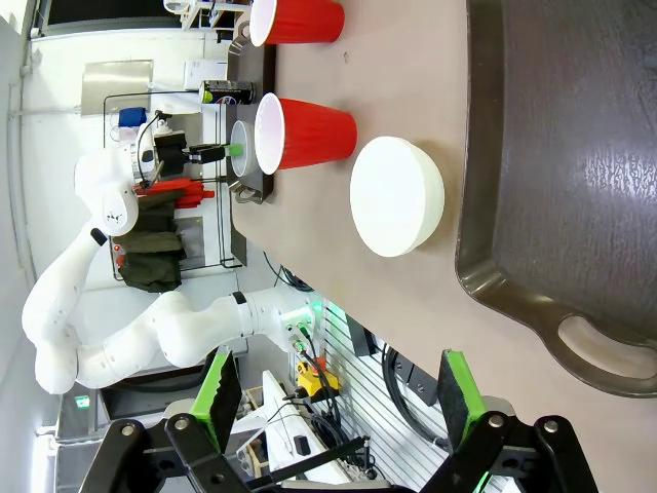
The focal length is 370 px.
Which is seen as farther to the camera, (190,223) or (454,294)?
(190,223)

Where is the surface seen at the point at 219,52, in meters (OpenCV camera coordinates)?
(-1.171, -2.137, 3.451)

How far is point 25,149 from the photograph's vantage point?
2.770 m

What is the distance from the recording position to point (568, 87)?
0.676 feet

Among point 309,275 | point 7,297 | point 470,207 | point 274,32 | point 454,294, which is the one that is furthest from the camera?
point 7,297

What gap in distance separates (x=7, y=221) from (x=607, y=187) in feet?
13.871

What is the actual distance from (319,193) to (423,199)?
281 mm

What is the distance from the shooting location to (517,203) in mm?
266

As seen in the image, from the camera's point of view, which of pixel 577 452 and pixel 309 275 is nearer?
pixel 577 452

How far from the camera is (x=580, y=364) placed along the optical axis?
0.199 m

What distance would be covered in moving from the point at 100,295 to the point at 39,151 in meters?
1.712

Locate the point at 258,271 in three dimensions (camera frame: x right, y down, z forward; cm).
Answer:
(-75.2, 18.7, 389.2)

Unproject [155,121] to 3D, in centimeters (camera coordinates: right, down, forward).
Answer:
(-34.3, -26.1, 64.9)

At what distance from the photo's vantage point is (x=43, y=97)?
271.8cm

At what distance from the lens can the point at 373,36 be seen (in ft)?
1.277

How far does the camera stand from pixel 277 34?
40.4cm

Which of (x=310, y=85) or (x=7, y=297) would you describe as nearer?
(x=310, y=85)

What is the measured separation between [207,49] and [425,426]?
3.988 meters

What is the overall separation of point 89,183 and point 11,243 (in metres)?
3.565

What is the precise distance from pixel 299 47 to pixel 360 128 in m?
0.236

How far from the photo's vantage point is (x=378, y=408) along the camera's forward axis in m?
0.744

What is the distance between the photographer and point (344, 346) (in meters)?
0.840

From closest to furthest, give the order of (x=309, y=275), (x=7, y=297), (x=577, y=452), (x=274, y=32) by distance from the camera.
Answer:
(x=577, y=452) → (x=274, y=32) → (x=309, y=275) → (x=7, y=297)
